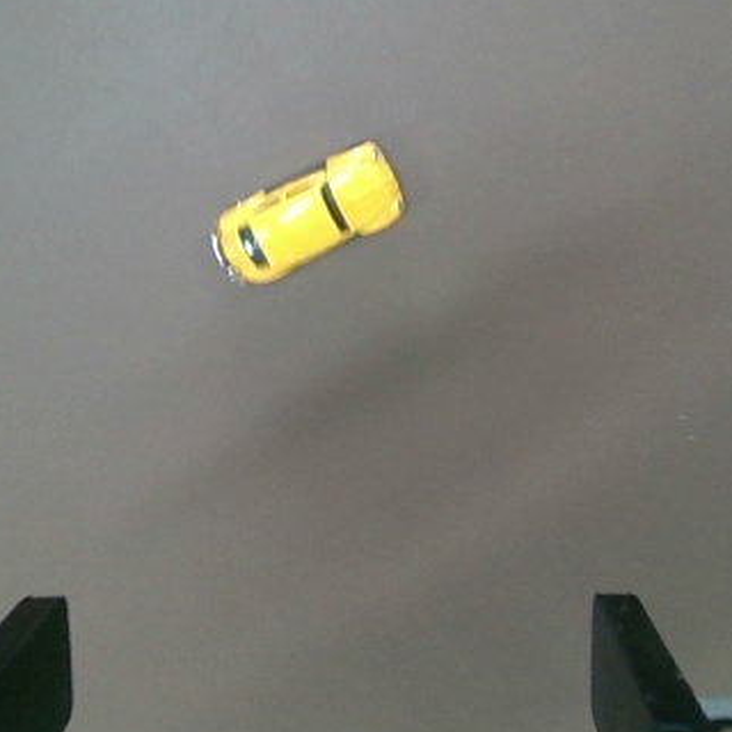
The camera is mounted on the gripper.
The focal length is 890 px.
To grasp the yellow beetle car located at x=298, y=220, the gripper must open about 4.5 cm.
The camera is separated from the yellow beetle car located at x=298, y=220 by 48.7 cm.
The true length of the yellow beetle car located at x=298, y=220, not its pixel size, is 10.9 cm.
